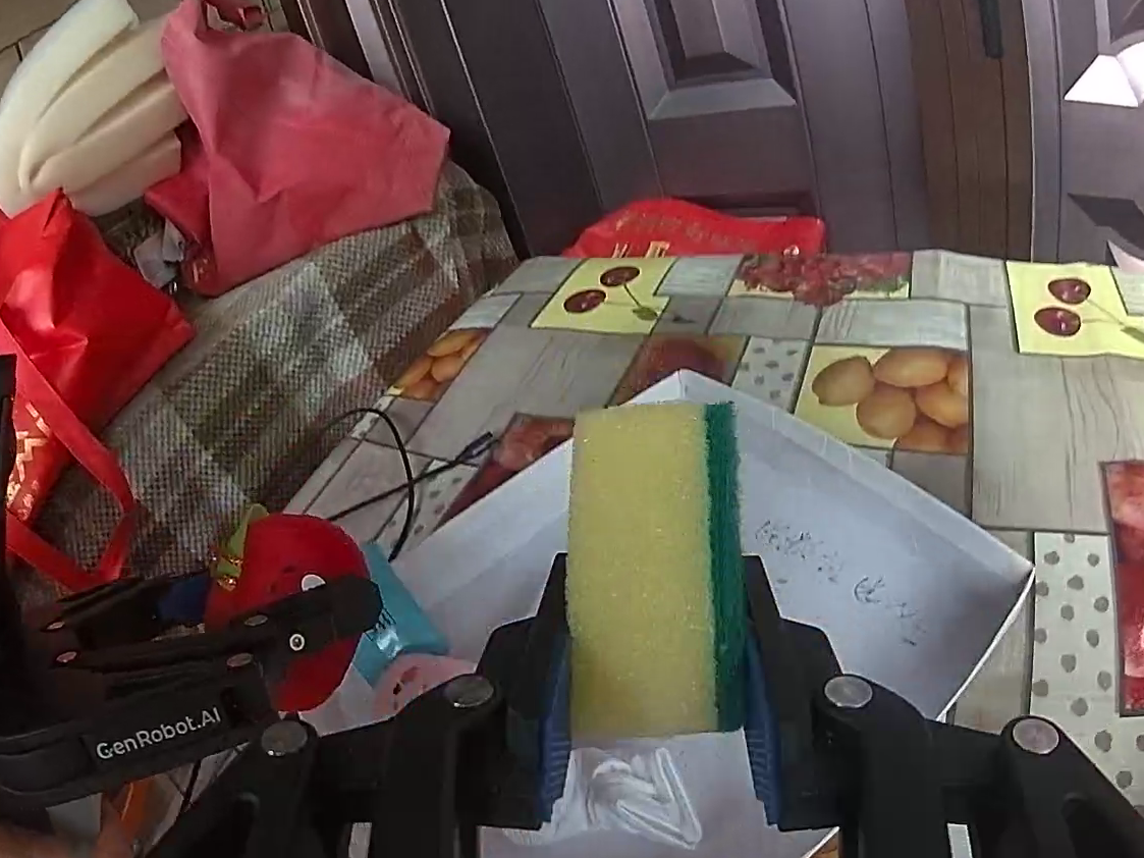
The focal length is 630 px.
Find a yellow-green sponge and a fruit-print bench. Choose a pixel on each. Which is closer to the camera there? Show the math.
Yellow-green sponge: pixel (656, 567), depth ≈ 10.4 cm
Fruit-print bench: pixel (1125, 383), depth ≈ 34.1 cm
Compare the depths: 10.4 < 34.1
Closer: yellow-green sponge
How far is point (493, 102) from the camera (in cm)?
69.5
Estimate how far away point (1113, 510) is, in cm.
28.0
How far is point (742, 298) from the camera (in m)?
0.520
